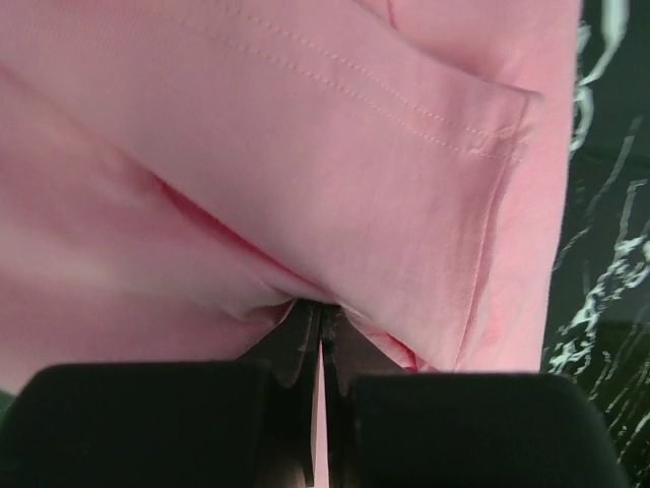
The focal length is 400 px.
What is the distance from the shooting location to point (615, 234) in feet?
0.764

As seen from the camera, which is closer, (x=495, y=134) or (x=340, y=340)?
(x=340, y=340)

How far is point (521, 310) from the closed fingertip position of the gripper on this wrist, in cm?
10.0

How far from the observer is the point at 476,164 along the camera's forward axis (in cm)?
14.7

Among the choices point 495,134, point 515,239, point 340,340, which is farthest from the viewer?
point 515,239

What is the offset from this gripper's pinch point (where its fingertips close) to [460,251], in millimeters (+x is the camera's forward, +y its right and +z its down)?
(4, 54, -18)

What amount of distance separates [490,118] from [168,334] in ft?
0.439

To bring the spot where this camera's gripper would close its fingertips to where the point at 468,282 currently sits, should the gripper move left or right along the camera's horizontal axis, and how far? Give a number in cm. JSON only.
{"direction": "right", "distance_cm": 5.9}

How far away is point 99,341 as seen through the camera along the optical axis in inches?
4.74

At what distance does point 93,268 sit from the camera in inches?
4.39

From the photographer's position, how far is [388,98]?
0.421 ft

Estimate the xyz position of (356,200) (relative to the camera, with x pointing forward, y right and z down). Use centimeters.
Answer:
(13.2, 1.0, -1.6)

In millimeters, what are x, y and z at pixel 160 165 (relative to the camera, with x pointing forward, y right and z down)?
(109, -46, -23)

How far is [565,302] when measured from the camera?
0.238 m

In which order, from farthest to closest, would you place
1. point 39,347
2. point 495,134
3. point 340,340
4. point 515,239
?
point 515,239 → point 495,134 → point 39,347 → point 340,340

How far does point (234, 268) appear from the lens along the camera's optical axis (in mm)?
121

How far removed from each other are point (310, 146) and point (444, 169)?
5.3 centimetres

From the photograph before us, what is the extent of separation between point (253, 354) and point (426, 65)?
107 millimetres

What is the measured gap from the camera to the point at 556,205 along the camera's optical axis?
6.77 inches

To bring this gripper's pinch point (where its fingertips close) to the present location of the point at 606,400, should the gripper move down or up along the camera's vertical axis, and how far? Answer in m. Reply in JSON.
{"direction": "down", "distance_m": 0.109}

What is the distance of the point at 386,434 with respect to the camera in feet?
0.103

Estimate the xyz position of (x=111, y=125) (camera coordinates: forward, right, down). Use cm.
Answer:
(10.2, -5.6, -3.2)

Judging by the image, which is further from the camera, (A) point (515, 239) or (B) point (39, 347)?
(A) point (515, 239)

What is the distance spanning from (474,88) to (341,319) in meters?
0.094

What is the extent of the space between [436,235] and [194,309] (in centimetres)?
8.9

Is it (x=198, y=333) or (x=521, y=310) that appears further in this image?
(x=521, y=310)

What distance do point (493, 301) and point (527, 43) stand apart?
10.1 centimetres
